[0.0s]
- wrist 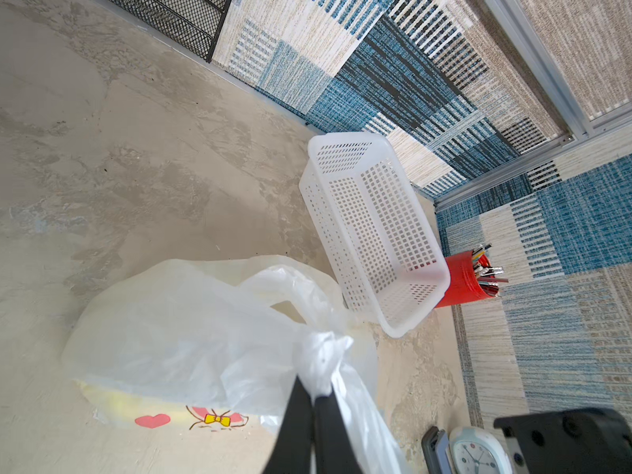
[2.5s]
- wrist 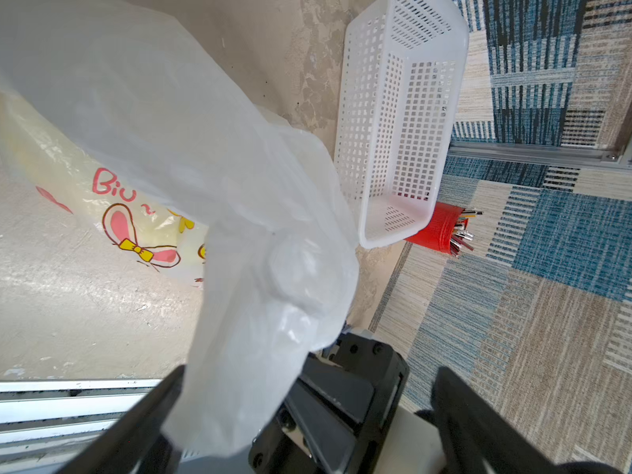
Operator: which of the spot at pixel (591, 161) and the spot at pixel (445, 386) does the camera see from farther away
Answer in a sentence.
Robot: Comparing the spot at pixel (445, 386) and the spot at pixel (591, 161), the more distant object is the spot at pixel (591, 161).
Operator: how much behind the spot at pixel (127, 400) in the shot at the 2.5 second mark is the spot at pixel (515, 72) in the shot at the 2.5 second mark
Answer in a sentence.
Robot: From the camera, the spot at pixel (515, 72) in the shot at the 2.5 second mark is more distant than the spot at pixel (127, 400) in the shot at the 2.5 second mark by 0.24 metres.
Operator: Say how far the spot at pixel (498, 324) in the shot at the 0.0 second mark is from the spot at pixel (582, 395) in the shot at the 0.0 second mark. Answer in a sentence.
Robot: The 3D distance between the spot at pixel (498, 324) in the shot at the 0.0 second mark and the spot at pixel (582, 395) in the shot at the 0.0 second mark comes to 0.19 metres.
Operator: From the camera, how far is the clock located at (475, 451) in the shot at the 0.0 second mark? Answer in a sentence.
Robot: The z-distance from the camera to the clock located at (475, 451) in the shot at the 0.0 second mark is 0.54 metres.
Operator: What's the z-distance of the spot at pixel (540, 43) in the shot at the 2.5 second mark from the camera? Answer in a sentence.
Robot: The depth of the spot at pixel (540, 43) in the shot at the 2.5 second mark is 0.49 metres.
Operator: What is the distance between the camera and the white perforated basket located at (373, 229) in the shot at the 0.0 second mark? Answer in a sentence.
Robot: The camera is separated from the white perforated basket located at (373, 229) in the shot at the 0.0 second mark by 0.65 metres.
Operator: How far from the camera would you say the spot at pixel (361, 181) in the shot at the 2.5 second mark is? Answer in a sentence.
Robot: The distance from the camera to the spot at pixel (361, 181) in the shot at the 2.5 second mark is 0.39 metres.
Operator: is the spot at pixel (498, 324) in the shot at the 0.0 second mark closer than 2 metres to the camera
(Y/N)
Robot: Y
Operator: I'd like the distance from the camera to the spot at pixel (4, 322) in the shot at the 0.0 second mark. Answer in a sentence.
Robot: The z-distance from the camera to the spot at pixel (4, 322) in the shot at the 0.0 second mark is 0.26 metres.
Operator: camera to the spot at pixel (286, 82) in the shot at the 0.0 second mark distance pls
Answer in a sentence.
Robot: The camera is separated from the spot at pixel (286, 82) in the shot at the 0.0 second mark by 0.58 metres.
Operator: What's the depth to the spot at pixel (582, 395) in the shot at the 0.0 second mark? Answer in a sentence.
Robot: The spot at pixel (582, 395) in the shot at the 0.0 second mark is at a depth of 0.56 metres.
